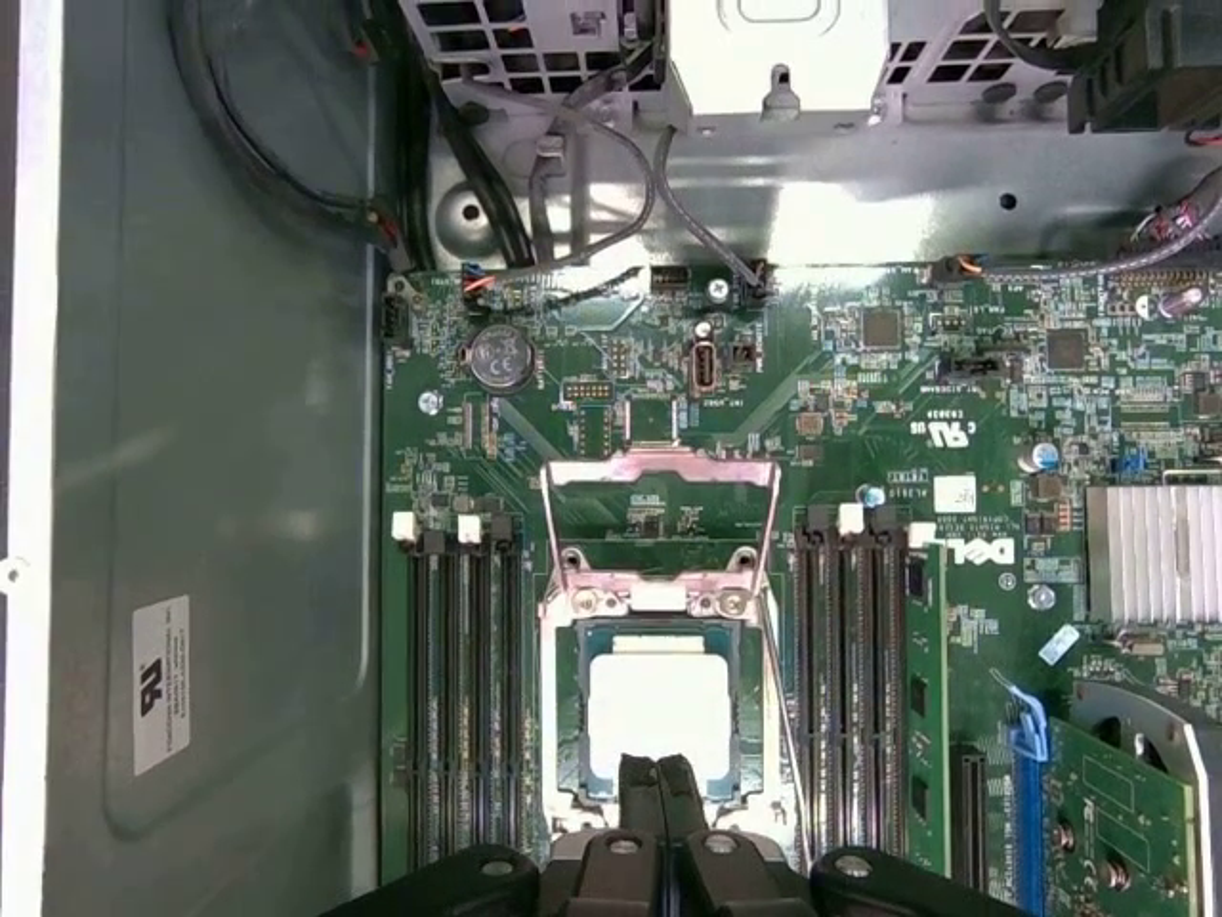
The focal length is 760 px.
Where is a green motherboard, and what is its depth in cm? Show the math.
Position in the image: (898, 457)
Edges: (800, 268), (800, 860)
Span in the image = 860 - 268 = 592 px
True span ≈ 18.8 cm
Distance from the camera = focal length · true span / span in the image = 760 · 18.8 / 592 = 24.1 cm
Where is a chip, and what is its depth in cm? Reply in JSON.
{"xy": [1066, 342], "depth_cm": 23.9}
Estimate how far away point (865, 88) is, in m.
0.16
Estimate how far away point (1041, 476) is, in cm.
23.6
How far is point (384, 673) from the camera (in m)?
0.25
